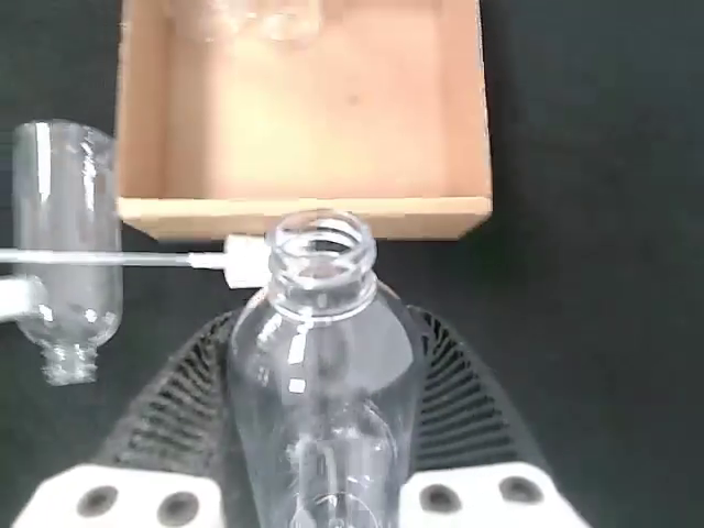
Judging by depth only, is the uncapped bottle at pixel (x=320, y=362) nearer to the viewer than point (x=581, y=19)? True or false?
true
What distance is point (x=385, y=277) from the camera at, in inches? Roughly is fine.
10
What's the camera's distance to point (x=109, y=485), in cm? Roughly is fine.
8
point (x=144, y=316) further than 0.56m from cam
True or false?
false
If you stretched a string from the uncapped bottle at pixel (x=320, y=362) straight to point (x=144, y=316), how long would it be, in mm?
171
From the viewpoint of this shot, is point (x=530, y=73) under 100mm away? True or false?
false
